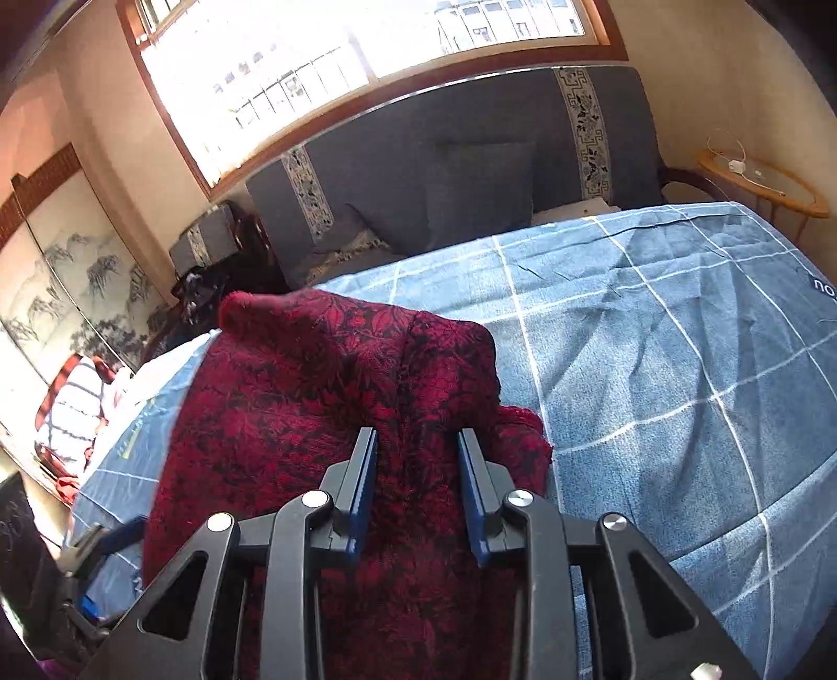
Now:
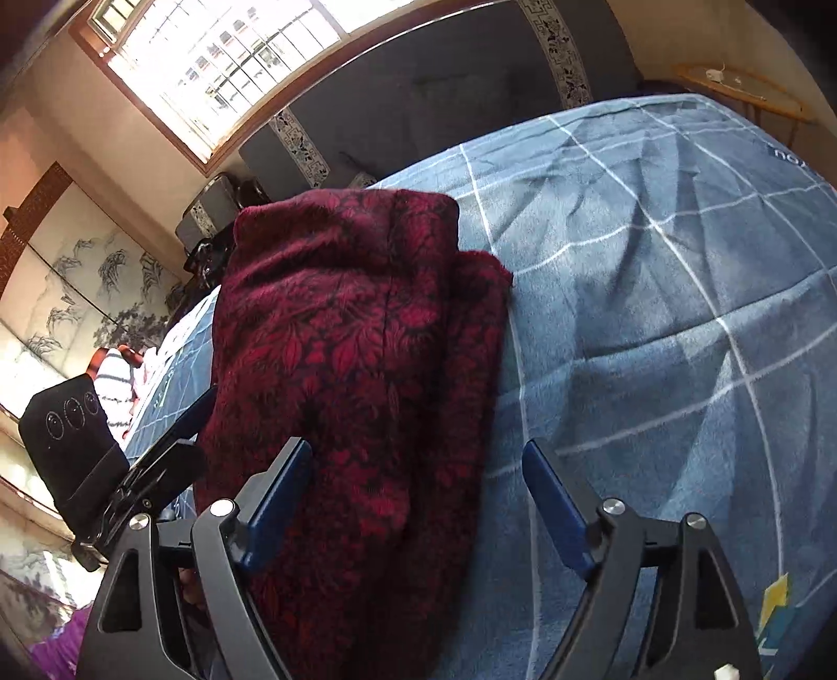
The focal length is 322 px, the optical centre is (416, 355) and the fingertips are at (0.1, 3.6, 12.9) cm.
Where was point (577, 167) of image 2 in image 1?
[636, 301]
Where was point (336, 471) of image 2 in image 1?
out of view
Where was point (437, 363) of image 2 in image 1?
[477, 585]
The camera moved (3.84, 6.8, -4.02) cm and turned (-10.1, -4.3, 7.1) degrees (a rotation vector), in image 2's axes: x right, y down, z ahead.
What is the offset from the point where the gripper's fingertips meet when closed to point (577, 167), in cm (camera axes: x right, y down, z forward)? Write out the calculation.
Same point in image 1: (636, 301)
Lens distortion: noticeable, but triangulation still works here
Without the rotation = (636, 301) rotated by (10.1, 4.3, -7.1) degrees = (674, 203)
Parallax in x = 674 - 577 = 97 px
Pixels from centre = 674 - 416 = 258 px
Depth = (focal length · move right - pixels from centre · move ahead) / parallax = (322 · 3.84 - 258 · (-4.02)) / 97 = (1236.48 - (-1037.16)) / 97 = 2273.64 / 97 = 23.4 cm
Right of the camera ≈ 14.9 cm
Down from the camera ≈ -17.4 cm
Offset = (right, down, depth) - fingertips = (14.9, -17.4, 23.4) - (0.1, 3.6, 12.9) = (14.8, -21.0, 10.5) cm
Between the fingers? no
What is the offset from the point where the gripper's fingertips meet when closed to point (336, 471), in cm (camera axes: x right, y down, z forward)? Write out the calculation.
Same point in image 1: out of view, so can't triangulate
Estimated depth ≈ 12.7 cm
Right of the camera ≈ -3.4 cm
Down from the camera ≈ 4.9 cm
Offset = (right, down, depth) - fingertips = (-3.4, 4.9, 12.7) - (0.1, 3.6, 12.9) = (-3.5, 1.3, -0.2) cm
Between the fingers? maybe
